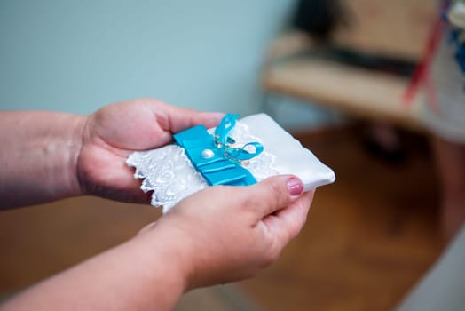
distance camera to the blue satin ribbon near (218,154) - 56.3 cm
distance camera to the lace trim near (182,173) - 55.0 cm
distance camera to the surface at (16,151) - 59.9 cm
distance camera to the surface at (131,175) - 59.6 cm
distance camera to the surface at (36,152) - 60.5 cm
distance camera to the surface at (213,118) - 61.4 cm
